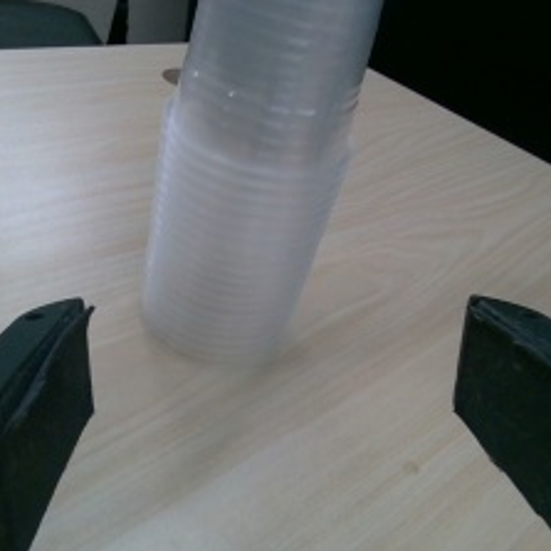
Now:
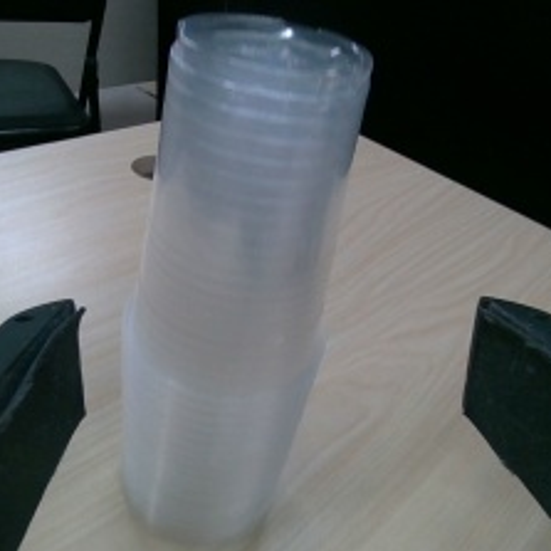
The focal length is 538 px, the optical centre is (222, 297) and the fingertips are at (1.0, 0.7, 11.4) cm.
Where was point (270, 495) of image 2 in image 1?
[282, 328]
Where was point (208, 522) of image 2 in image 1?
[222, 346]
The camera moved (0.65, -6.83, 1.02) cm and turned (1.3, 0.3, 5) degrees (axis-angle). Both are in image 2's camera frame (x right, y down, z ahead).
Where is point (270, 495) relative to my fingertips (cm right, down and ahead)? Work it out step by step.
In image 1: (282, 328)
Lens distortion: small
Corrected for the turn = (282, 328) rotated by (-1.3, -0.3, -5) degrees = (282, 335)
Parallax in y = 335 − 495 = -160 px
Pixels from centre = 335 − 297 = 38 px
Depth = (focal length × move down − pixels from centre × move ahead) / parallax = (538 × (-6.83) − 38 × 1.02) / (-160) = (-3674.54 − 38.76) / (-160) = -3713.3 / (-160) = 23.2 cm
Right of the camera = (x − centre x) × depth / focal length = (270 − 222) × 23.2 / 538 = 2.1 cm
Down from the camera = (y − centre y) × depth / focal length = (495 − 297) × 23.2 / 538 = 8.5 cm
Offset = (right, down, depth) − fingertips = (2.1, 8.5, 23.2) − (1.0, 0.7, 11.4) = (1.1, 7.8, 11.8) cm
Would the fingertips close on that exact spot? no
